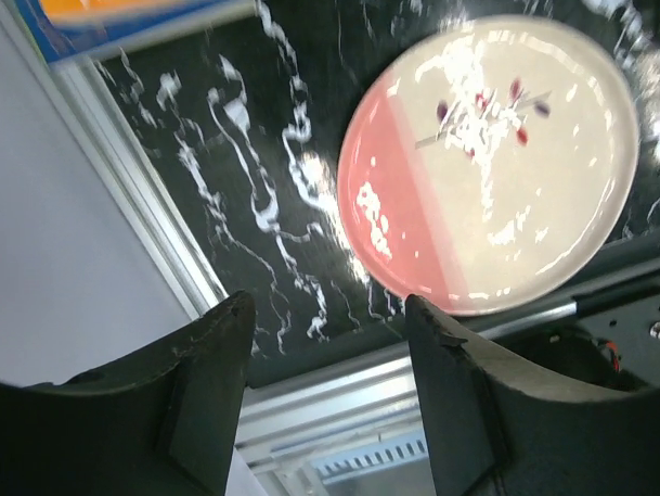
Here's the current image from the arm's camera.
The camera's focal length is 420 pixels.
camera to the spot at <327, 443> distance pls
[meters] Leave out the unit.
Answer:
0.415
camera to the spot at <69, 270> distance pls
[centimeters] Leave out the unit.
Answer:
27.0
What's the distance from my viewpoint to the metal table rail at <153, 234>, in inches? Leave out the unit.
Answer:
13.1
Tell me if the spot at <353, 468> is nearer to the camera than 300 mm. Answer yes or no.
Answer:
No.
